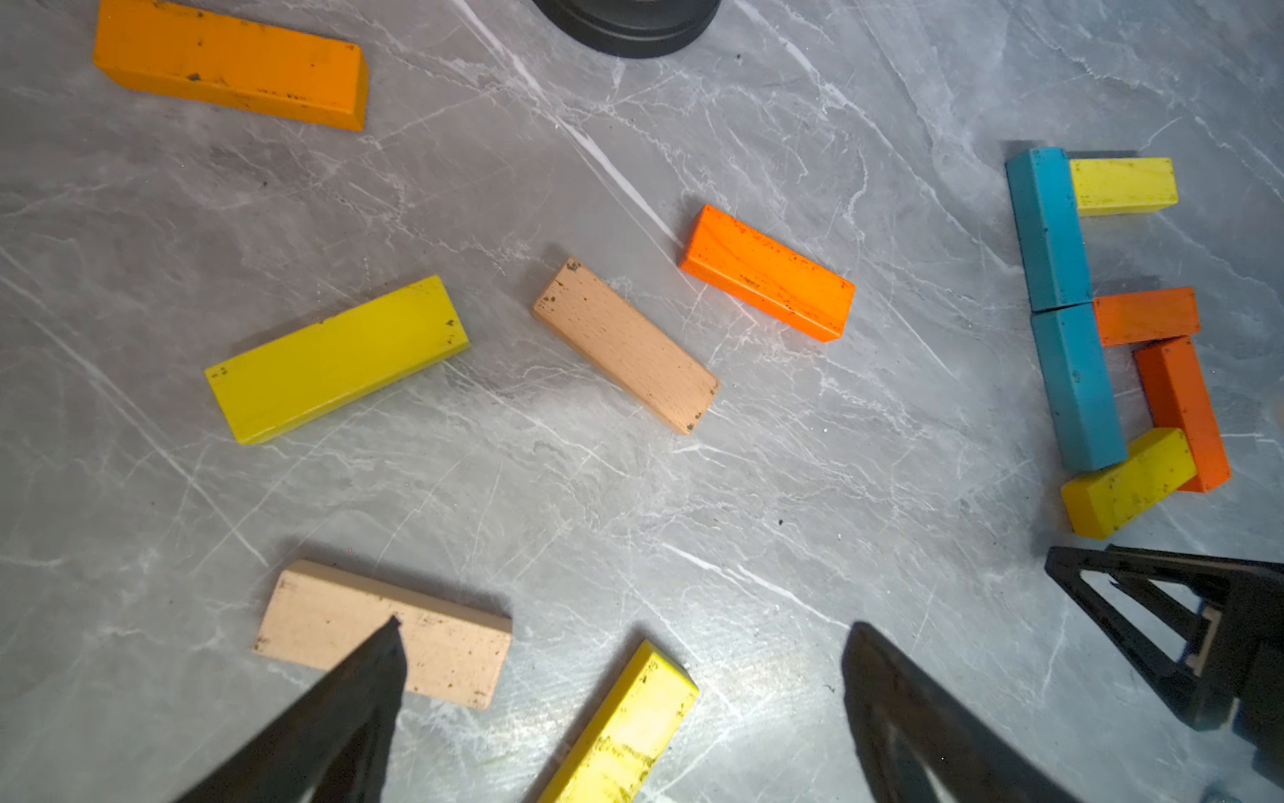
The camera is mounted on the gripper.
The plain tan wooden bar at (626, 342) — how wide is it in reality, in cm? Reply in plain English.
A grasp on the plain tan wooden bar at (626, 342) requires a jaw opening of about 3.0cm.
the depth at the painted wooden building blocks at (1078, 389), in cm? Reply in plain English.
From the viewpoint of this photo, the painted wooden building blocks at (1078, 389) is 26.1cm away.
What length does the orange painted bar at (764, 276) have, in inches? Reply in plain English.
The object referred to as the orange painted bar at (764, 276) is roughly 3.6in long.
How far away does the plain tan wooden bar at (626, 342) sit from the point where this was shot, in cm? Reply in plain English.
The camera is separated from the plain tan wooden bar at (626, 342) by 20.2cm.
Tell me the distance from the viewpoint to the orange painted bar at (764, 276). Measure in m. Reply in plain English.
The orange painted bar at (764, 276) appears at a camera distance of 0.220m.
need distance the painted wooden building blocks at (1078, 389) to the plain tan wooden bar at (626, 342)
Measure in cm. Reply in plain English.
distance from the painted wooden building blocks at (1078, 389) to the plain tan wooden bar at (626, 342) is roughly 27.0cm
